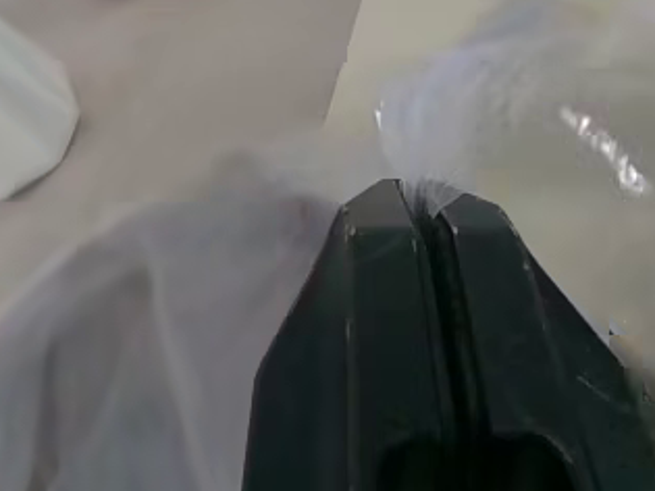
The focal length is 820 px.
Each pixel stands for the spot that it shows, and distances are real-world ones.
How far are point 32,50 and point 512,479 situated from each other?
13.09 inches

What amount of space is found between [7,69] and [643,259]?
0.829ft

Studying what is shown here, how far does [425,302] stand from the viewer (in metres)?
0.070

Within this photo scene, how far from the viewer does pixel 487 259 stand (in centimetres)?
7.5

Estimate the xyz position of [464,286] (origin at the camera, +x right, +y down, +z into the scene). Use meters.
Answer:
(0.012, 0.003, 0.072)

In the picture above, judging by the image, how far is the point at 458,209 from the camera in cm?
8.5

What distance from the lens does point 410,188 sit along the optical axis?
3.74 inches

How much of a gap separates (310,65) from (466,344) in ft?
0.931

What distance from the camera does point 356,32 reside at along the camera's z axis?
1.106 ft

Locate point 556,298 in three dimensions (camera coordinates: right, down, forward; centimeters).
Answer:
(2.0, 0.5, 7.1)

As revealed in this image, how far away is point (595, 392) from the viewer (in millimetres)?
64

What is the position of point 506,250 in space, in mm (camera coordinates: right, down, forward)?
(16, 0, 76)

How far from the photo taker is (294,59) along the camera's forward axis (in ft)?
1.126

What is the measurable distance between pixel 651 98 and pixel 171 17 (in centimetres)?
23.5

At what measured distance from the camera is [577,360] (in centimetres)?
6.6

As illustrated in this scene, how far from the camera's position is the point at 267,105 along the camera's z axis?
1.097 feet
